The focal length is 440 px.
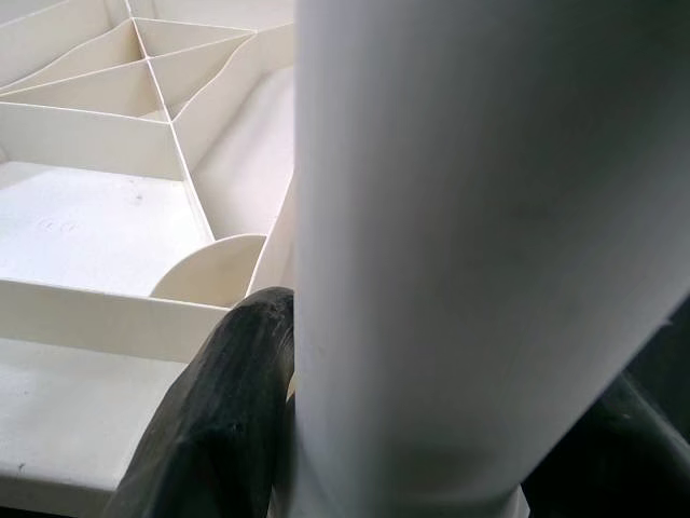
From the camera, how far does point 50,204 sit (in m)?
0.24

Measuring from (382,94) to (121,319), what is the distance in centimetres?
14.8

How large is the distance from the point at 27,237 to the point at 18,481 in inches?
5.27

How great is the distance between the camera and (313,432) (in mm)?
61

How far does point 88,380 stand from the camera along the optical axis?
0.523 ft

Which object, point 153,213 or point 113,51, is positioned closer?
point 153,213

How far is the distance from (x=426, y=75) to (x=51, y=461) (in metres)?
0.16

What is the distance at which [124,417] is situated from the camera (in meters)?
0.15

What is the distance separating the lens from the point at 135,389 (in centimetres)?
15.8

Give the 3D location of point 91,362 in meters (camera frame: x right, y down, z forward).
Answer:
(-0.097, 0.042, 0.165)

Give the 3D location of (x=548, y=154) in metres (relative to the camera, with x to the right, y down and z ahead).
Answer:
(0.020, -0.010, 0.044)

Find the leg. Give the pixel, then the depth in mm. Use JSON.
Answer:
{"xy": [474, 248], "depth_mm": 50}

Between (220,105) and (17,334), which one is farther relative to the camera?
(220,105)

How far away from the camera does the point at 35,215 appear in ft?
0.77

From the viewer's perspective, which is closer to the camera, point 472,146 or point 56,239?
point 472,146

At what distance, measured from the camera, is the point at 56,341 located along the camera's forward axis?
0.17 meters

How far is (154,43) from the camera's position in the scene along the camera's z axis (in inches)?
16.70

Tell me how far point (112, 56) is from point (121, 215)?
0.24 meters
